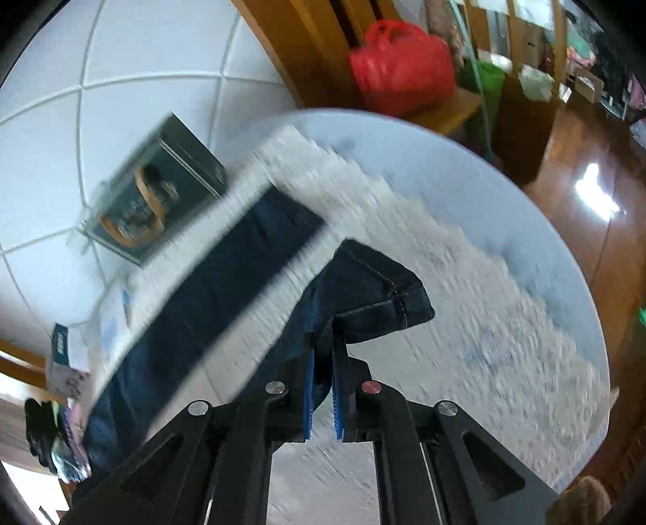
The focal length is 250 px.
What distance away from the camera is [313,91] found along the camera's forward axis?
59.1 centimetres

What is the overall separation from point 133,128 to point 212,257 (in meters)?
0.516

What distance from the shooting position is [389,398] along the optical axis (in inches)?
2.76

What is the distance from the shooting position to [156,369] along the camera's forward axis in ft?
1.091

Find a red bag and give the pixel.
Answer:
(399, 64)

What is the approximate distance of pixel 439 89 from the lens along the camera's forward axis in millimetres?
517

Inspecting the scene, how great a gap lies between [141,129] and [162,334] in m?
0.565

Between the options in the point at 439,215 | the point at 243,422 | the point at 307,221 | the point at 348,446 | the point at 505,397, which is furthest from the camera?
the point at 307,221

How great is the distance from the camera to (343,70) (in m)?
0.547

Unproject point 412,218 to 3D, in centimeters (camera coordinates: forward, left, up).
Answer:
(27.2, -10.6, 6.2)

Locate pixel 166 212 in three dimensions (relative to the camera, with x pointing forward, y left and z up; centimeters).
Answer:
(38.8, 28.7, 11.0)

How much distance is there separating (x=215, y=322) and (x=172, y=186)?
0.810 ft

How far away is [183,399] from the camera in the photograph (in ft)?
0.951

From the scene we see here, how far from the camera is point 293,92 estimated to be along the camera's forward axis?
0.592 m

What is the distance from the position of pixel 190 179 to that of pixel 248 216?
5.16 inches

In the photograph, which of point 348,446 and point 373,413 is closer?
point 373,413

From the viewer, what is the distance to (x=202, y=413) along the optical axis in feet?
0.205

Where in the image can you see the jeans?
[375,291]

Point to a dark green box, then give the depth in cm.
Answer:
(157, 194), 35.0 cm

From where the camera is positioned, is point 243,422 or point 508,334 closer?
point 243,422
